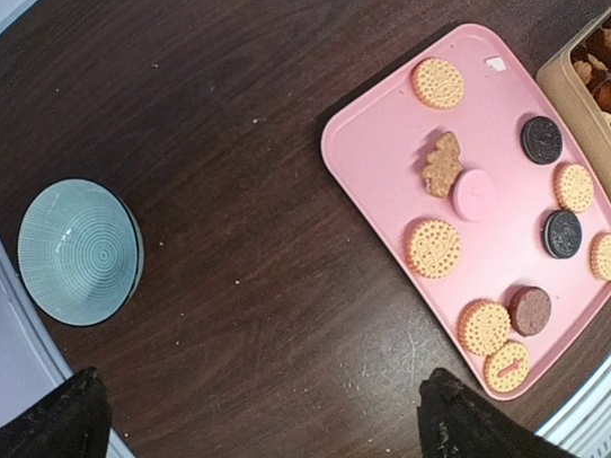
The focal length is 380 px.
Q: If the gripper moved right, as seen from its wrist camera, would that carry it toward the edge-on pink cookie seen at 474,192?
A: yes
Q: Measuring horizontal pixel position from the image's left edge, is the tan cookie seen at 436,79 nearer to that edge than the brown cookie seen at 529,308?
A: yes
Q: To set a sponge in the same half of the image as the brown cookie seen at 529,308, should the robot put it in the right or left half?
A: right
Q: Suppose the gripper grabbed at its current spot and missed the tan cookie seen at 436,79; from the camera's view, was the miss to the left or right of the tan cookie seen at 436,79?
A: left
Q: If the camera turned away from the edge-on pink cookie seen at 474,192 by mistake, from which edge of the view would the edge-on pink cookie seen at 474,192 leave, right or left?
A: right
